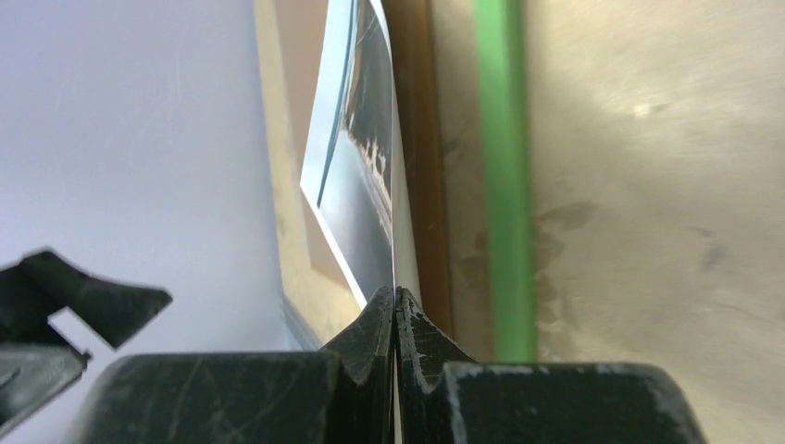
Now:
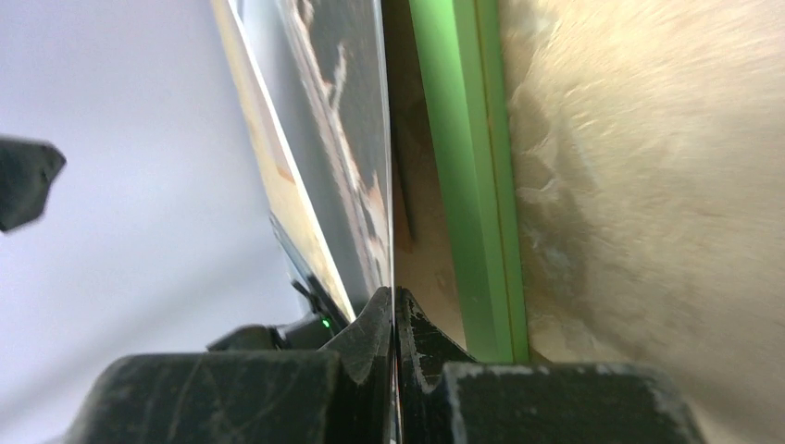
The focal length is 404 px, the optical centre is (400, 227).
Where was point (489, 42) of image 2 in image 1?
[527, 247]
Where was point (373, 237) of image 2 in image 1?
hidden
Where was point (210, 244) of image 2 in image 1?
[221, 317]
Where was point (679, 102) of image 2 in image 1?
[619, 300]
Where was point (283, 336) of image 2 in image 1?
hidden
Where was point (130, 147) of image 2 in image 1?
[172, 227]
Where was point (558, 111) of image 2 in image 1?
[563, 288]
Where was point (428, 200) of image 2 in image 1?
[469, 315]
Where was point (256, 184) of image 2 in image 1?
[271, 265]
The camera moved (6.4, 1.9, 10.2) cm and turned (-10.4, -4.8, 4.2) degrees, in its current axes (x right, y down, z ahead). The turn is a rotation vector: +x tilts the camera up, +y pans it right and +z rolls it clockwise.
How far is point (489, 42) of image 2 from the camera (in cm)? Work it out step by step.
Same point in image 1: (527, 247)
Lens distortion: small
Corrected for the turn = (527, 247) rotated by (10.4, 4.8, -4.2) degrees = (565, 162)
Shift in y = 162 − 42 = 120 px
Pixels from centre = 162 − 227 = -65 px
Depth = (focal length × move down − pixels from centre × move ahead) / shift = (404 × 1.9 − (-65) × 10.2) / 120 = (767.6 − (-663)) / 120 = 1430.6 / 120 = 11.9 cm
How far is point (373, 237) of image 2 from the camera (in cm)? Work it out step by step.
Same point in image 1: hidden, so can't triangulate
Depth by eye ≈ 23.6 cm
